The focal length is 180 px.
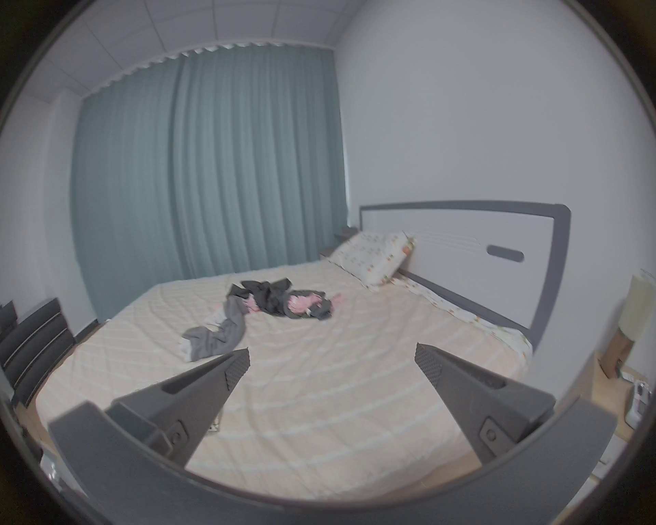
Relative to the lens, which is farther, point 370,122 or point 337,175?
point 337,175

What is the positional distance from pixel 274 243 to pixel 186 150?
49.90 inches

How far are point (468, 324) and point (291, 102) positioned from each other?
2.219m

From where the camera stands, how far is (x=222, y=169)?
1.361 meters

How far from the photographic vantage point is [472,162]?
54.5 cm

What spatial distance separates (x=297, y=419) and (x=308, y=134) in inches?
80.78

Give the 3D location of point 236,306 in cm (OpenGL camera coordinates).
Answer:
(-39.5, -18.7, -70.6)

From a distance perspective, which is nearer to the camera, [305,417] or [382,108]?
[305,417]

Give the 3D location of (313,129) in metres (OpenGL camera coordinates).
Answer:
(-0.146, 1.350, -1.535)

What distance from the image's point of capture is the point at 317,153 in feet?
5.327

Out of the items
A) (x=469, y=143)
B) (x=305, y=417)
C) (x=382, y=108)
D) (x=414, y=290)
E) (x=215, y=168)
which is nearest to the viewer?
(x=305, y=417)

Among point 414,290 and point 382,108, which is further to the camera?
point 382,108

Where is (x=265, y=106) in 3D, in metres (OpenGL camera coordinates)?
(-0.604, 1.521, -1.322)

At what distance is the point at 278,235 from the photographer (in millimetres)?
1688

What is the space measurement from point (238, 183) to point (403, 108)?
1446 mm

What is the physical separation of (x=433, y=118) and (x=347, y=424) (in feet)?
4.044

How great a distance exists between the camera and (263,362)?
0.483m

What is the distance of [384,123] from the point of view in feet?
3.324

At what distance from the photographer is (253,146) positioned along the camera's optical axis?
1398 millimetres

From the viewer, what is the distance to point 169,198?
121.0cm

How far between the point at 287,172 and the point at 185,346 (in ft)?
5.255

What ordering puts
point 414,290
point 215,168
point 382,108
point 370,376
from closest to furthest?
point 370,376 < point 414,290 < point 382,108 < point 215,168

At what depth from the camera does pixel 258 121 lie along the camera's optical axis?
1350 millimetres
